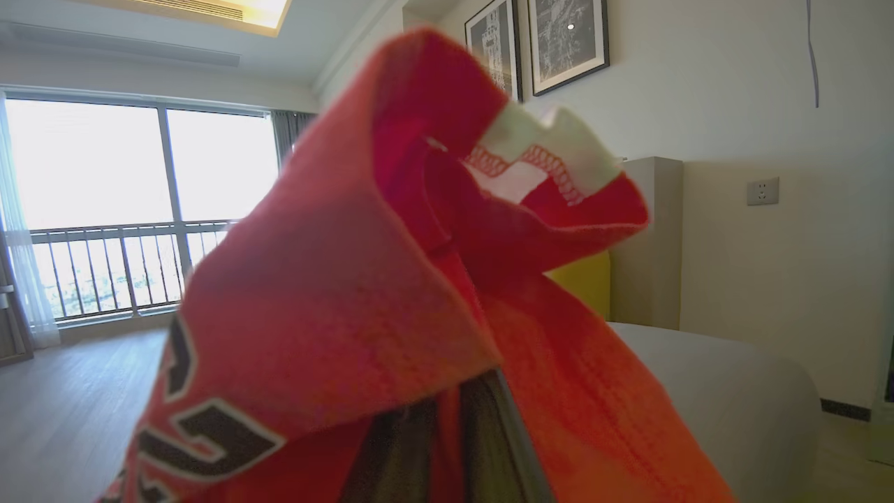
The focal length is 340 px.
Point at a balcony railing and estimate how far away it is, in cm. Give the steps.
Pixel: (116, 267)
Opposite edges: (130, 225), (136, 314)
Size in the image = √((136 − 130)² + (314 − 225)²) = 89 px
Physical size ≈ 74.0 cm
Depth = focal length × physical size ÷ size in the image = 340 × 74.0 ÷ 89 = 282.7 cm
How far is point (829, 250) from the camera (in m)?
0.876
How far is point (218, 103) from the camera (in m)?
2.962
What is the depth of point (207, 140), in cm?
309.4
